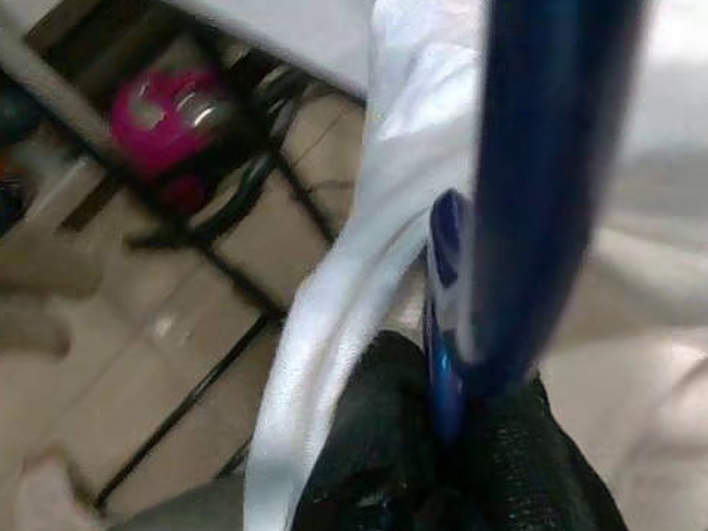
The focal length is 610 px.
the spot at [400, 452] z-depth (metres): 0.063
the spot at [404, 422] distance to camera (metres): 0.068
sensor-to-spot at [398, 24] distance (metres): 0.185
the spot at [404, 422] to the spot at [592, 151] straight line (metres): 0.036
